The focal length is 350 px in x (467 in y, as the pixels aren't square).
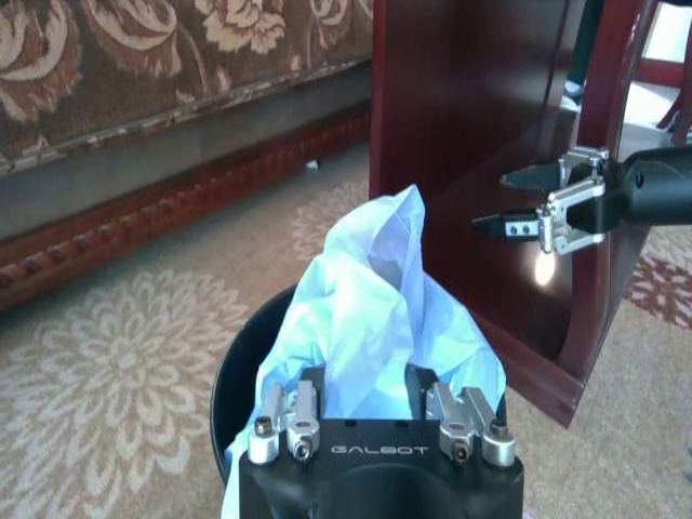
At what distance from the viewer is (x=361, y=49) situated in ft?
3.161

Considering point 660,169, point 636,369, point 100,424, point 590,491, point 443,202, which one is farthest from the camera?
point 443,202

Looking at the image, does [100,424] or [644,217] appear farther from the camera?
[100,424]

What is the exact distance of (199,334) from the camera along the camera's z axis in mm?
685

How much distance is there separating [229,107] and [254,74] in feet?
0.245

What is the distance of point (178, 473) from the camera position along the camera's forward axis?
50.3 centimetres

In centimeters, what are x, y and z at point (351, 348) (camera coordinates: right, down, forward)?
(0.0, 3.6, 19.7)

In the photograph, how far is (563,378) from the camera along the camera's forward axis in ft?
1.739

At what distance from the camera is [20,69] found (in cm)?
49.2

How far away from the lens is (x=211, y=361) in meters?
0.641

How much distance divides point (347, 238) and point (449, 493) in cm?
17.4

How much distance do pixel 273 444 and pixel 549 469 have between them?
1.706 feet

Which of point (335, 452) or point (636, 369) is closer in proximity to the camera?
point (335, 452)

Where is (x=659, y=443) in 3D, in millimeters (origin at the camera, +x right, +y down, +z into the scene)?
(464, 205, 530)

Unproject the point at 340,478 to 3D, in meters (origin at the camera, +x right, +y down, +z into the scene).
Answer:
(-0.004, 0.053, 0.116)

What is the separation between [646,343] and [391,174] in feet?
1.783

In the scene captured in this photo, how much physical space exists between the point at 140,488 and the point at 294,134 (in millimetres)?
719

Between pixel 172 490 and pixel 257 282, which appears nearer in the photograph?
pixel 172 490

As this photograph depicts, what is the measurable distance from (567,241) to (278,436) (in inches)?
11.25

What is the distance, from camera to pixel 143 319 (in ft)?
2.336

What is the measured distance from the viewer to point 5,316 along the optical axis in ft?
2.330

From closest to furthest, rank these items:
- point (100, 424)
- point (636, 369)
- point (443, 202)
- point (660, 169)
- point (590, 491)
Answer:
point (660, 169)
point (590, 491)
point (100, 424)
point (636, 369)
point (443, 202)

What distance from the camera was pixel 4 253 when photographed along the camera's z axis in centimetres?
59.0
